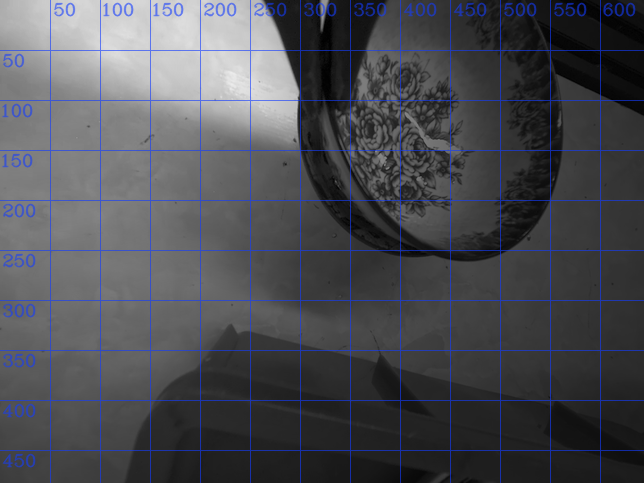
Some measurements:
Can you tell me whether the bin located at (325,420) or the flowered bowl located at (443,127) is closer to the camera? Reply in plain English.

The bin is closer to the camera.

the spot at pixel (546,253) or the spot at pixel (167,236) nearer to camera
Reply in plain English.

The spot at pixel (167,236) is nearer the lens.

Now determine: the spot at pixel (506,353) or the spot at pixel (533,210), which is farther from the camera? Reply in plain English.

My answer is the spot at pixel (506,353).

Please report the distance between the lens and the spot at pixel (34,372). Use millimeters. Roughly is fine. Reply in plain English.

Its depth is about 158 mm.

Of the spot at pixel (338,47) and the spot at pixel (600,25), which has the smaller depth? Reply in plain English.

Should be the spot at pixel (338,47).

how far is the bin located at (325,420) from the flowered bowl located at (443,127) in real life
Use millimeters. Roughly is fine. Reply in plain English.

142 mm

